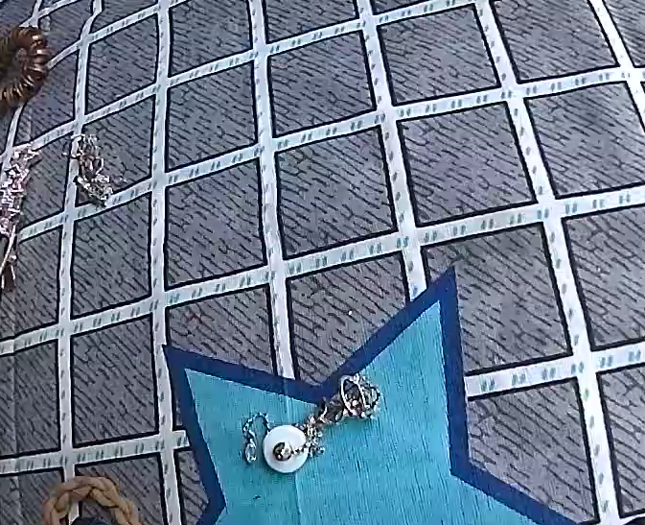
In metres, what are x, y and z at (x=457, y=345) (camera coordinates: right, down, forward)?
(0.035, 0.021, 0.150)

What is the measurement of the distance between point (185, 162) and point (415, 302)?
3.68 inches

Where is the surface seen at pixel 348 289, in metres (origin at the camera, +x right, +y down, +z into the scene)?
(0.007, 0.007, 0.165)

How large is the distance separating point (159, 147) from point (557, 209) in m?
0.13

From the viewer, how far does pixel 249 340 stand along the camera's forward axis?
16.7cm

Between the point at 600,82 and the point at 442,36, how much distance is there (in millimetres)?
54

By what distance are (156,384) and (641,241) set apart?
5.78 inches

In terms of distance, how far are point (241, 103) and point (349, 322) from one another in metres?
0.09

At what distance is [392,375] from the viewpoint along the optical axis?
152mm

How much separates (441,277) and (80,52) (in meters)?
0.19

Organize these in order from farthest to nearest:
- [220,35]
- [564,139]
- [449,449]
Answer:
1. [220,35]
2. [564,139]
3. [449,449]

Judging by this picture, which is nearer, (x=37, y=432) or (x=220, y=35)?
(x=37, y=432)

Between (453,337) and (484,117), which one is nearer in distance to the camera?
(453,337)

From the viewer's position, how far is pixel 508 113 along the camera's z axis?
17.0 centimetres

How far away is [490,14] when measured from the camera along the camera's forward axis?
18.5 cm

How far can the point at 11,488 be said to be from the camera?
0.575 feet

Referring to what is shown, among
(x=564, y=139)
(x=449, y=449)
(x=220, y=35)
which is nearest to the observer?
(x=449, y=449)

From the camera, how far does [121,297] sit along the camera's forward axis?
0.19m

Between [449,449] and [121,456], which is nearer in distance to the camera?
[449,449]

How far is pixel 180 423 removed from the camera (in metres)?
0.16

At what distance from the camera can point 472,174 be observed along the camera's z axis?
0.17 metres

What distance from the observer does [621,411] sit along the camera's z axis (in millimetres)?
132

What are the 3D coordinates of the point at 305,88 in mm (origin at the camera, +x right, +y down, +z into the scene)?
(-6, -59, 193)
